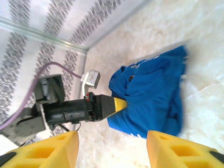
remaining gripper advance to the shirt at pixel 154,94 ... 157 mm
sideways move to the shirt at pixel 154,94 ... 79 mm to the right
